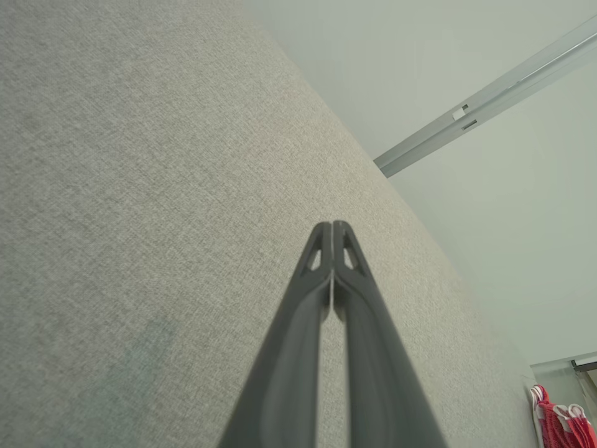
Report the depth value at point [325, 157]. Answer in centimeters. 32.0
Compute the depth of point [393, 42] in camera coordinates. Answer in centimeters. 59.7
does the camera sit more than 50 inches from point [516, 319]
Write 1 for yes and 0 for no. 0
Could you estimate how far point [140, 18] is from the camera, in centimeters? 22.4
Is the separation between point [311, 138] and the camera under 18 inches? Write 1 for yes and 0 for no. 1
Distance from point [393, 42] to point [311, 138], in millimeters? 440
